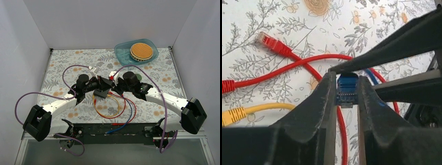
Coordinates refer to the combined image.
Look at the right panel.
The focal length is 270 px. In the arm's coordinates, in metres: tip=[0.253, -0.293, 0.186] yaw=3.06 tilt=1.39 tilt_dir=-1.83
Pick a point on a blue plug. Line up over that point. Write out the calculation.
Blue plug: pixel (347, 89)
Spot straight below the gripper: (243, 115)
Gap right in the image ≈ 0.006 m
Gap up in the image ≈ -0.002 m
Image right, in the arm's axes = (cos(yaw), sin(yaw)) = (cos(3.06), sin(3.06)) = (-0.997, 0.082)
Image up, in the arm's axes = (-sin(yaw), cos(yaw)) = (-0.082, -0.997)
Move = gap right × image right + gap up × image up = 0.006 × (-0.997, 0.082) + (-0.002) × (-0.082, -0.997) = (-0.006, 0.002) m
Goal = tip + move = (0.253, -0.293) + (-0.006, 0.002) = (0.247, -0.291) m
Length of the move = √((-0.006)² + 0.002²) = 0.006 m
Lined up before the move (within 0.02 m)? 0.006 < 0.02, so yes
